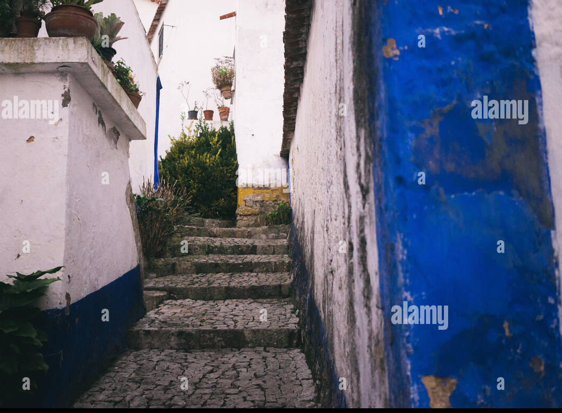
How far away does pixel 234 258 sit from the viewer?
19.7ft

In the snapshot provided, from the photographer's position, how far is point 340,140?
2083 millimetres

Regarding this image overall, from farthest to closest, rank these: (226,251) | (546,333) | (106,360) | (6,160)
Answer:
1. (226,251)
2. (106,360)
3. (6,160)
4. (546,333)

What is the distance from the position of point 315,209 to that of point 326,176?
0.77m

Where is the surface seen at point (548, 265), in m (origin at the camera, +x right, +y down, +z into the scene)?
(0.95, 0.21, 1.47)

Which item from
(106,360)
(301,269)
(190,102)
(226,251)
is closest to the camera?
(106,360)

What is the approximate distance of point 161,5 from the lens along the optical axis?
46.7 ft

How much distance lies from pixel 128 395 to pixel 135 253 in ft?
5.88

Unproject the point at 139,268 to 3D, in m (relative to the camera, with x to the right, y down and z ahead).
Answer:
(-1.60, 0.70, 4.45)

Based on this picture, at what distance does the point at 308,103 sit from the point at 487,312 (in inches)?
108

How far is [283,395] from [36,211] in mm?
2113

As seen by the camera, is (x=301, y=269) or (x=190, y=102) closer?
(x=301, y=269)

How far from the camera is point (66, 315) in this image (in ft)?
8.50

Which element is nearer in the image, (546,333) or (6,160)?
(546,333)

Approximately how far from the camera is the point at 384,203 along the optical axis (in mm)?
1448

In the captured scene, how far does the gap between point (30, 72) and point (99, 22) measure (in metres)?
0.87

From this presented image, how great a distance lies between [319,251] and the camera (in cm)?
300

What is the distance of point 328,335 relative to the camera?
8.37 ft

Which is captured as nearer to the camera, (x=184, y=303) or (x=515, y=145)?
(x=515, y=145)

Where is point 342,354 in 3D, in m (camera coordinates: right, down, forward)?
(0.31, 0.76, 2.07)

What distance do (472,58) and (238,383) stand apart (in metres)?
2.71

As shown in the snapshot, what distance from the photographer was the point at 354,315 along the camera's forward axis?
1777 mm

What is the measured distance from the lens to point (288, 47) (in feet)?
12.9
